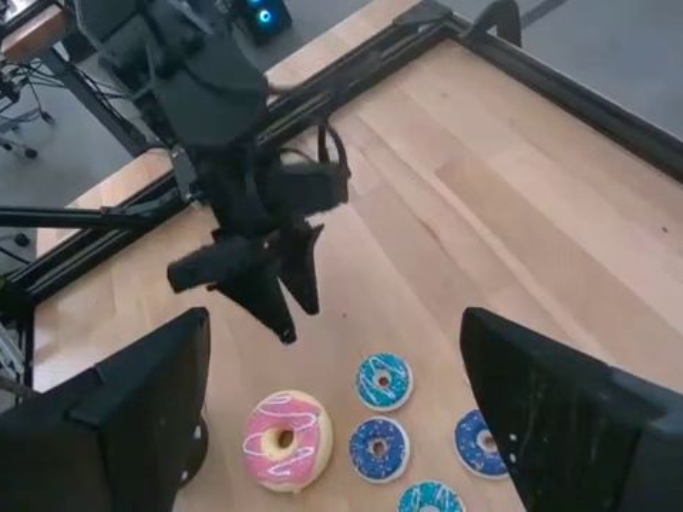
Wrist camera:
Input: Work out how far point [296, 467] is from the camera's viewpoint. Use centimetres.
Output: 36.9 centimetres
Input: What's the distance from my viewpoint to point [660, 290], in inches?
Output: 15.0 inches
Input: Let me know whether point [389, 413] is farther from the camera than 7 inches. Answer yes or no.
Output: Yes
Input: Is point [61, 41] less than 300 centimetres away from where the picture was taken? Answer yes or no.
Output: Yes
